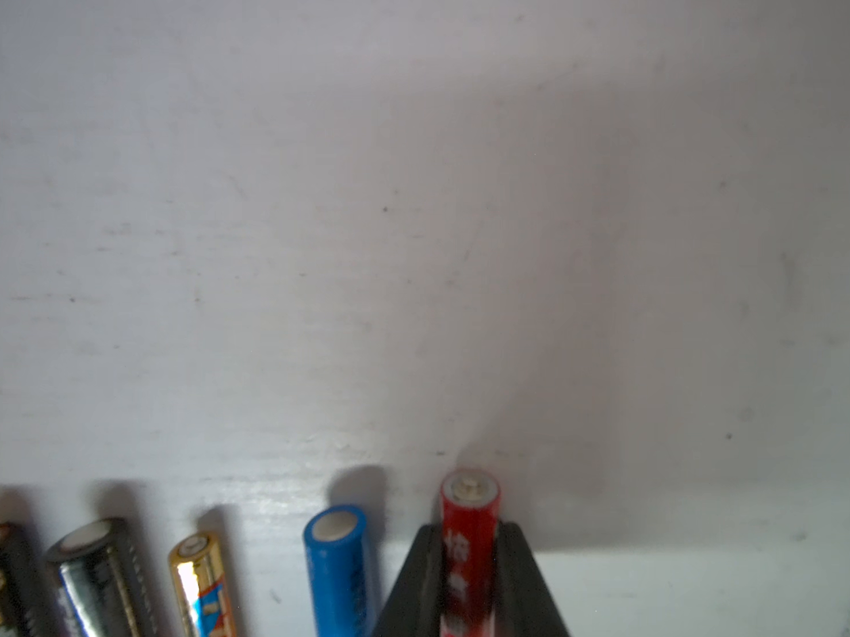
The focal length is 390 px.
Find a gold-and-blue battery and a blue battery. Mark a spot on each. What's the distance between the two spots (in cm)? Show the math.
Gold-and-blue battery: pixel (196, 566), depth ≈ 8.8 cm
Blue battery: pixel (338, 525), depth ≈ 8.6 cm
Offset in the image plane ≈ 3.4 cm
Depth offset = 8.8 - 8.6 = 0.2 cm
Total distance = √(offset in the image plane² + depth offset²) = √(3.4² + 0.2²) = 3.4 cm
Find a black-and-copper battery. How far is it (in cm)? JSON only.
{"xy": [100, 593], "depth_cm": 8.6}
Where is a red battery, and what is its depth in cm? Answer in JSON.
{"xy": [468, 490], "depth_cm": 8.5}
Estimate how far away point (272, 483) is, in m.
0.09
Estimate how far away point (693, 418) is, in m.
0.09
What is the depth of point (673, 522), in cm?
9.4
